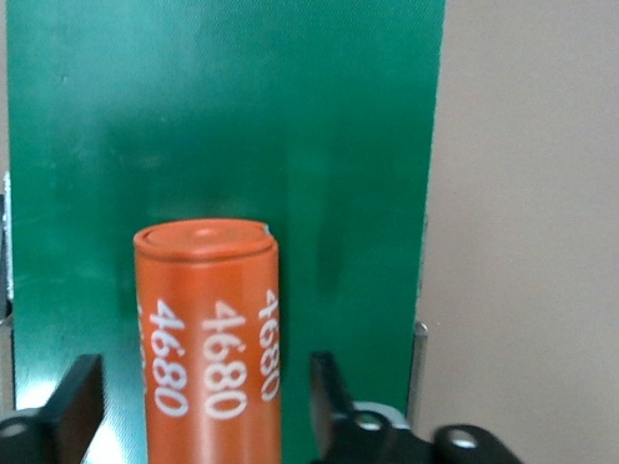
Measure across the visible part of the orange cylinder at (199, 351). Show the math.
True span ≈ 4.2 cm
Edges: (142, 352), (278, 351)
Span in pixels = √((278 − 142)² + (352 − 351)²) = 136 px
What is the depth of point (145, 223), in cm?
17.1
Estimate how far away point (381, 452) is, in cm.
10.1
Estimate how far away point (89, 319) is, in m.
0.175
